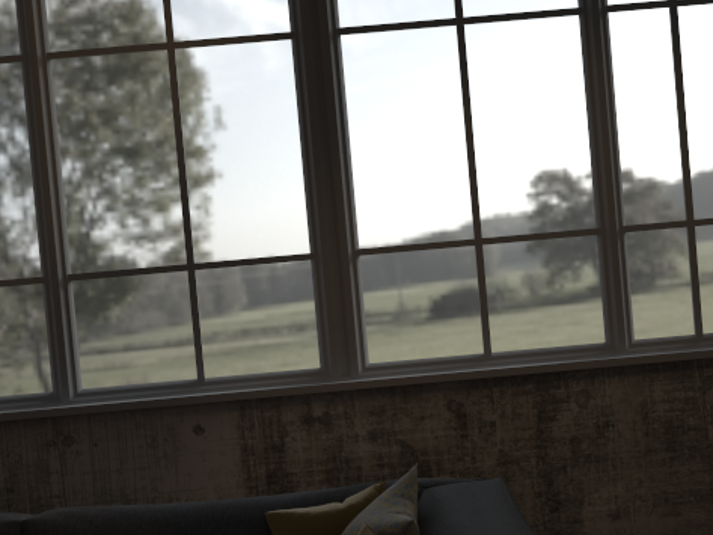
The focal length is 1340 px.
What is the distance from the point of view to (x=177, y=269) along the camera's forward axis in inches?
246

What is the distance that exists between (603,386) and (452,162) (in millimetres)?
1269

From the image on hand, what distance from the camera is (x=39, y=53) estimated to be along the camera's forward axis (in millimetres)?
6232

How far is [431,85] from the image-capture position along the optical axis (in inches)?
249

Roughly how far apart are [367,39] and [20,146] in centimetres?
170

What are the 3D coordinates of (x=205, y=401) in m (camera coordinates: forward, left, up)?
(6.11, 0.69, -0.62)

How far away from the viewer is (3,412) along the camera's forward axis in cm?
612

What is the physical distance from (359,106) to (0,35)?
170cm

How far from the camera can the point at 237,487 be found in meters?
6.20

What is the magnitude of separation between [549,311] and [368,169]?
3.56ft

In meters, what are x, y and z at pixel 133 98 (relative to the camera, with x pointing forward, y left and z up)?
(6.27, 1.04, 0.79)

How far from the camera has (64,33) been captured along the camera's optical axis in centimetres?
626

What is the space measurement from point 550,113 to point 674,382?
139 centimetres

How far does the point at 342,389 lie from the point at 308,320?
38 centimetres

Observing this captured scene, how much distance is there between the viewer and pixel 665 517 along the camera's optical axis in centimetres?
627

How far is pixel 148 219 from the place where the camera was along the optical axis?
20.6 ft

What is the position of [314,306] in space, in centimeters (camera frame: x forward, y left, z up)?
(629, 20, -19)

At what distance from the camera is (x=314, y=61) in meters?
6.28
